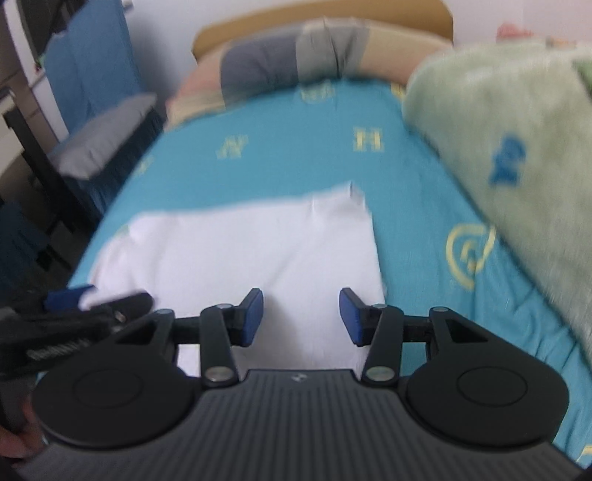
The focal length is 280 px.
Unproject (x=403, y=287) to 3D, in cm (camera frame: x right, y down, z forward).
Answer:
(8.2, 4.5, 20.9)

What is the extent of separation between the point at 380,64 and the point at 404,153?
0.855ft

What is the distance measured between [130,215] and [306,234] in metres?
0.297

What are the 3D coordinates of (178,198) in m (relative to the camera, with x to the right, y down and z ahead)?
(-0.166, -0.045, 0.347)

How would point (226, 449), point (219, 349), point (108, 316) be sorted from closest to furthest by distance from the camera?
1. point (226, 449)
2. point (219, 349)
3. point (108, 316)

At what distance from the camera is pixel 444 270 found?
0.213 m

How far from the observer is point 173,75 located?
3.042 ft

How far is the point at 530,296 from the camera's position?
179mm

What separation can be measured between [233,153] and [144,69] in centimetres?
97.7

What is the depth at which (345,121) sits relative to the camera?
0.396m

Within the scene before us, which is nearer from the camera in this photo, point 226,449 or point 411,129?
point 226,449

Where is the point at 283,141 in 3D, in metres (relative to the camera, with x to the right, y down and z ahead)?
(-0.025, -0.132, 0.388)

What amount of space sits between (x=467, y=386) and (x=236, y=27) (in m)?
0.965

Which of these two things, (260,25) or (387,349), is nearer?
(387,349)

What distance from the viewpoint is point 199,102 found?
513mm

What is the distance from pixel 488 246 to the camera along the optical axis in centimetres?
21.2

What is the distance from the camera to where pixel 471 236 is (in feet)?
0.753

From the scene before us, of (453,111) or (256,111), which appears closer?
(453,111)

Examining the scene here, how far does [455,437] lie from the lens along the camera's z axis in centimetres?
3.4

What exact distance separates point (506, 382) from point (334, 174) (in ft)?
0.952

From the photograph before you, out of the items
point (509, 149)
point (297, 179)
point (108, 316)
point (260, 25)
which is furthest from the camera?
point (260, 25)

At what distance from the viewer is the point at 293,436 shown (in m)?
0.039

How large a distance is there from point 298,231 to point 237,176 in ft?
0.597
